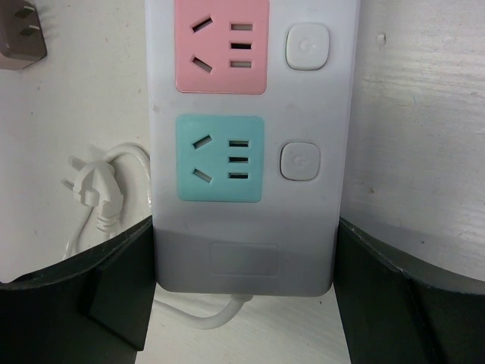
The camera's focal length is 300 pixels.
> Which of the plug located at (95, 187) and the socket located at (220, 148) is at the front, depth-wise?
the socket
> Could a parallel gripper set to 5cm close around the socket located at (220, 148)?
yes
> Distance of the plug located at (95, 187) relative to the socket located at (220, 148)?
14.3cm
